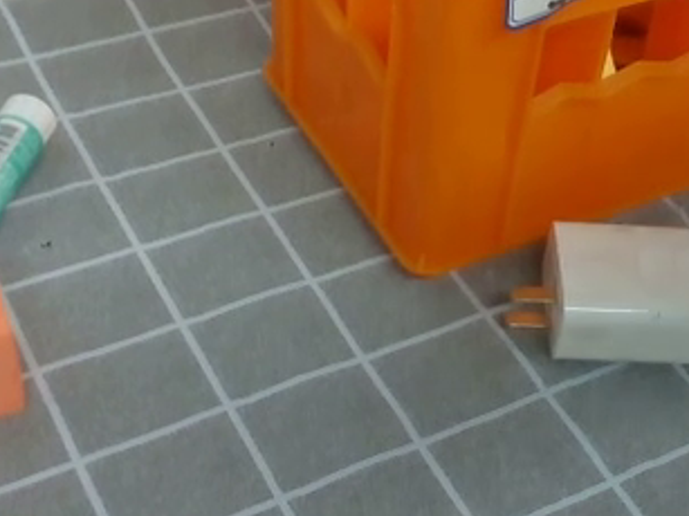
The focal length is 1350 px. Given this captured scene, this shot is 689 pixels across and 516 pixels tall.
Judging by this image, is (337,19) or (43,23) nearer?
(337,19)

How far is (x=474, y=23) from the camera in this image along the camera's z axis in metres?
0.421

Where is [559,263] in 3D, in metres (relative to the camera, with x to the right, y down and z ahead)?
(0.076, 0.002, 0.472)

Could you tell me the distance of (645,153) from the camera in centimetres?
51.0

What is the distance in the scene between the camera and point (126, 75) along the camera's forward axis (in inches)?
22.46

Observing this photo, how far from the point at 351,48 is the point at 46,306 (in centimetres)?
13.8

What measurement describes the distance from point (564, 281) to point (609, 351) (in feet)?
0.094

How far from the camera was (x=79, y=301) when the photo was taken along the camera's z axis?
48.1cm

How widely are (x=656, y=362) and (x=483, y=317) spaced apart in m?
0.063

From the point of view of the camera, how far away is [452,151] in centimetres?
46.0

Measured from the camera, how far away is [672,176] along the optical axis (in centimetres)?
52.8

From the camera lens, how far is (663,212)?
1.737 feet

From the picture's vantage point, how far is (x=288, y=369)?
18.23 inches

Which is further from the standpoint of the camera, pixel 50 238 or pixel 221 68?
pixel 221 68

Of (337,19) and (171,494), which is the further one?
(337,19)

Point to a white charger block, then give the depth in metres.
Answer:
[634,292], 0.460 metres

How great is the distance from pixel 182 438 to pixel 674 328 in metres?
0.168

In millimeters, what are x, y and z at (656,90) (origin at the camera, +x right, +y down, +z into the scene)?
(114, -61, 487)
